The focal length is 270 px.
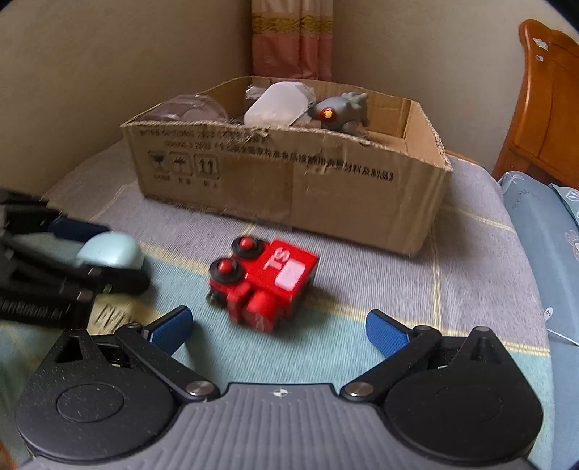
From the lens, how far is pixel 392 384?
0.189 feet

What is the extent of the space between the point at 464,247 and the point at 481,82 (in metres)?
0.942

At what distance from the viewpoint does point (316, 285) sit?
6.75 inches

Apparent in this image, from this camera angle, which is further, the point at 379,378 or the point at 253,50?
the point at 253,50

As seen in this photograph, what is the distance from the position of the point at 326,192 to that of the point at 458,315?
0.125 metres

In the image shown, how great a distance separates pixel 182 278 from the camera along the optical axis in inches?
6.79

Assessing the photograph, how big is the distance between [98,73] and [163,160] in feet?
1.026

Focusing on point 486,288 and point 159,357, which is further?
point 486,288

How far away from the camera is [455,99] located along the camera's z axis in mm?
732

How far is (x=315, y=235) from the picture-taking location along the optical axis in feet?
0.665

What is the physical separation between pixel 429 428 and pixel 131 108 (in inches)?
21.93

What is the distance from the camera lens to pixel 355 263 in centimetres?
18.5

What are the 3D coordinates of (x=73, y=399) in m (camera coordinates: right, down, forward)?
(-0.047, 0.035, 0.041)

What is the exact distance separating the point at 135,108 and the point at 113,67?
101mm

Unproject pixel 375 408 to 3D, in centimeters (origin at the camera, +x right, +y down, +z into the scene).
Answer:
(2.1, 3.6, 5.0)

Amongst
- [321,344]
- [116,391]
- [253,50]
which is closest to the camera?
[116,391]

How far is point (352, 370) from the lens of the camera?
13.1 cm

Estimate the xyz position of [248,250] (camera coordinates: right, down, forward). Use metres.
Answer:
(-0.018, 0.001, 0.150)

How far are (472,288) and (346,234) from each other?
111 millimetres

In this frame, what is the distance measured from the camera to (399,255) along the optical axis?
0.190 metres

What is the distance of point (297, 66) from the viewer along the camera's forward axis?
0.630 metres

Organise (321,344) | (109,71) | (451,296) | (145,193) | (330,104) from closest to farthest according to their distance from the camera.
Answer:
(321,344) < (451,296) < (145,193) < (330,104) < (109,71)

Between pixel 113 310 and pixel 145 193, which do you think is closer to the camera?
pixel 113 310
